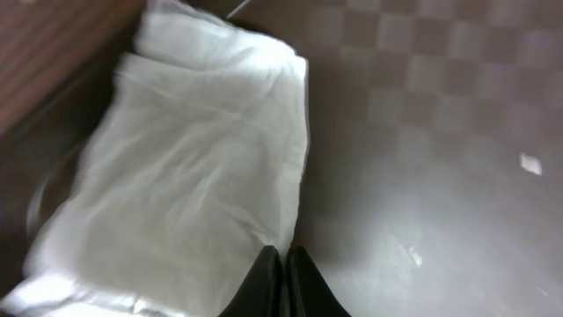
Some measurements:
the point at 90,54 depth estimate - 12 centimetres
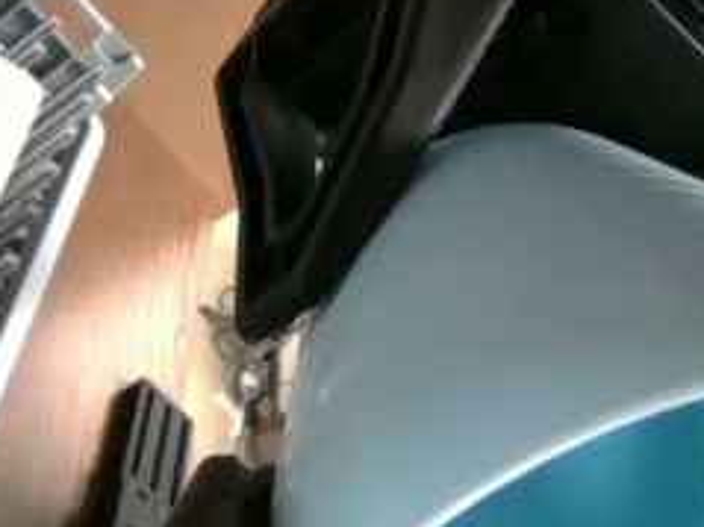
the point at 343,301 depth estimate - 11 centimetres
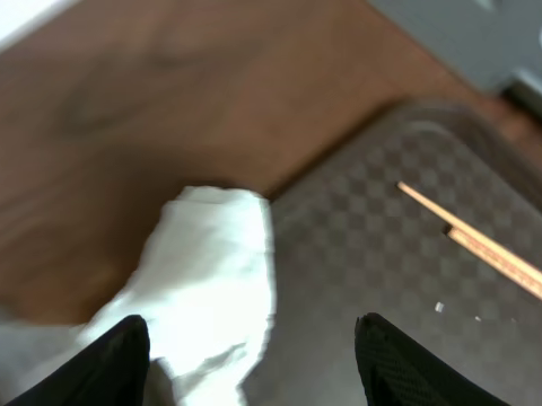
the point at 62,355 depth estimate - 19 centimetres
